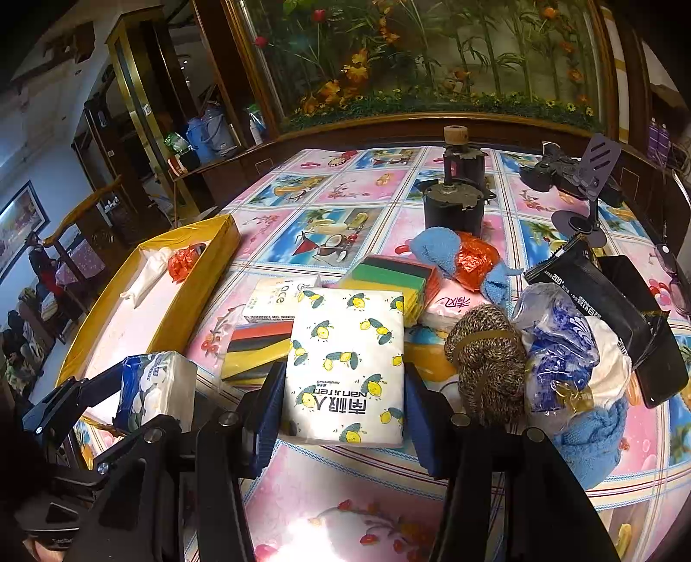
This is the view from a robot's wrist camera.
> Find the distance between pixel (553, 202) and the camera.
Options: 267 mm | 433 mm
267 mm
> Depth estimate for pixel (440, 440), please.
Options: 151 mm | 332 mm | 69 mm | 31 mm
69 mm
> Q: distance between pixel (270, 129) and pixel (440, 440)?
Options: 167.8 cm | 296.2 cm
167.8 cm
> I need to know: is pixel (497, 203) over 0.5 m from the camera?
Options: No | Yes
No
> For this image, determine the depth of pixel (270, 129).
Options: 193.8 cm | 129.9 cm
129.9 cm
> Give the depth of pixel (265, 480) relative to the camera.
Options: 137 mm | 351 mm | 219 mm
137 mm
